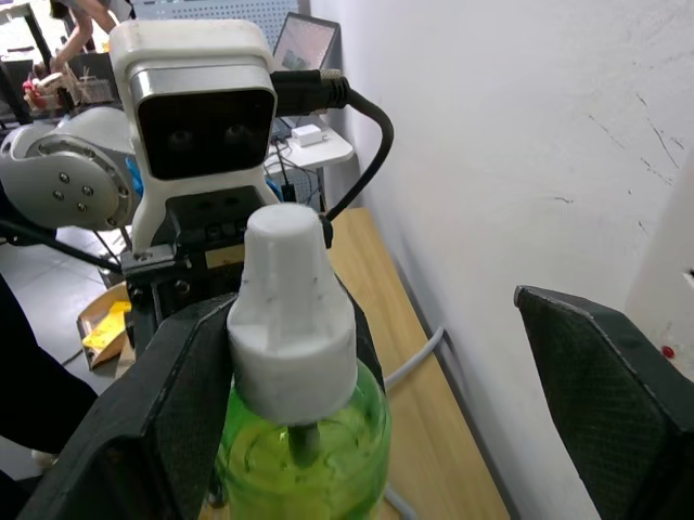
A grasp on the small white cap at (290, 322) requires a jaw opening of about 1.0 inches.
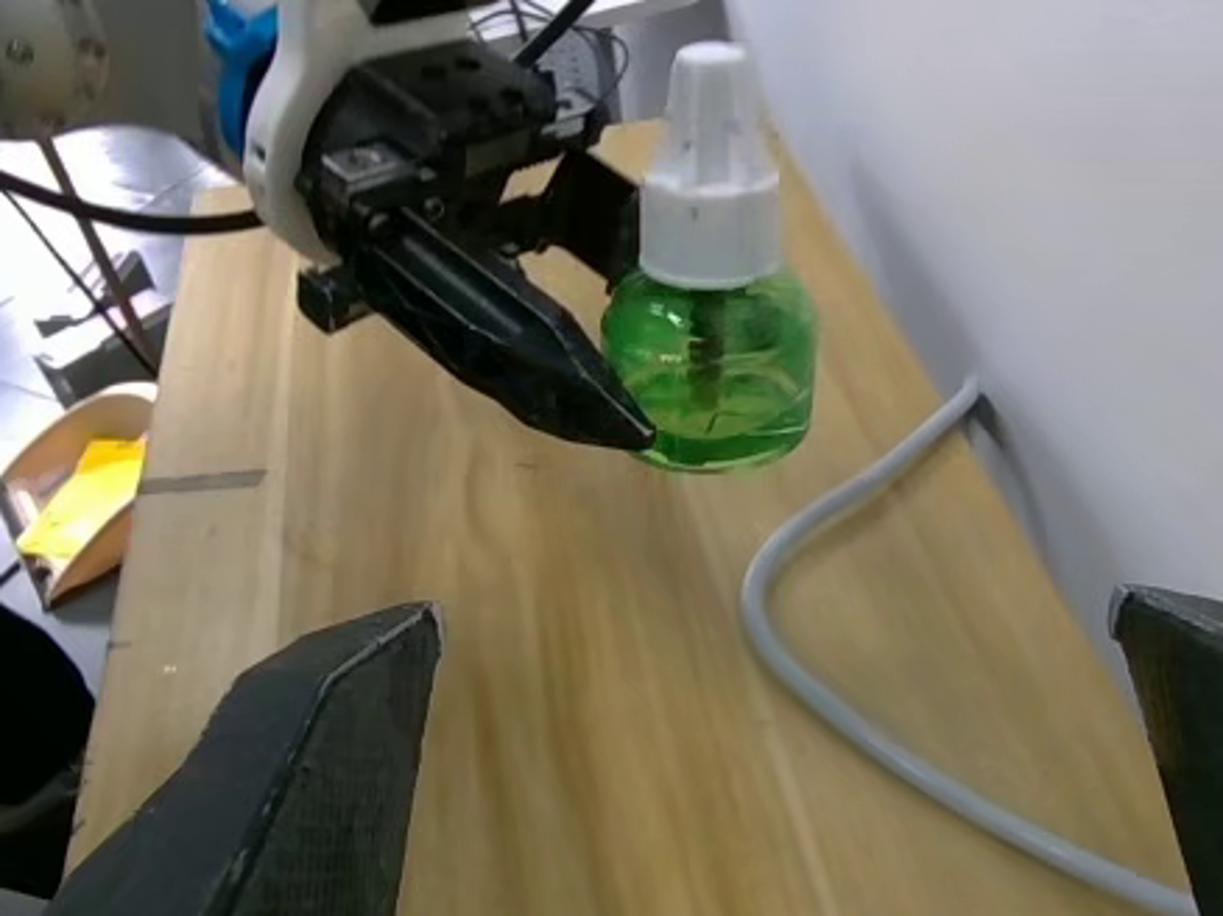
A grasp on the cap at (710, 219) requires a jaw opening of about 0.9 inches.
